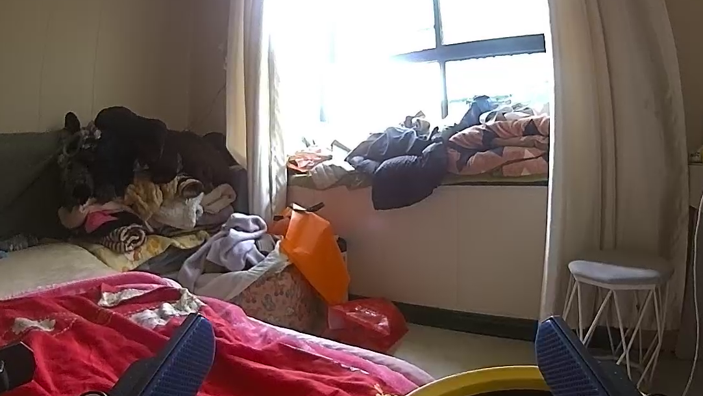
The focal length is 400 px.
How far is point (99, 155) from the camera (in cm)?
155.9
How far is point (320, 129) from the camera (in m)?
2.453
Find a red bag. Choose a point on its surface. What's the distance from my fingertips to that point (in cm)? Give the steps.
Where the fingertips would meet: pixel (379, 319), depth ≈ 12.9 cm
Red bag: pixel (369, 323), depth ≈ 160.8 cm
Forward = object depth − fingertip depth = 160.8 − 12.9 = 147.9 cm
Right of the fingertips ≈ -2.7 cm
Down from the fingertips ≈ 43.6 cm
Distance = √(forward² + right² + down²) = √(147.9² + (-2.7)² + 43.6²) = 154.2 cm
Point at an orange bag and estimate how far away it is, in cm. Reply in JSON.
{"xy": [311, 247], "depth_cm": 169.1}
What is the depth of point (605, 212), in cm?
123.2
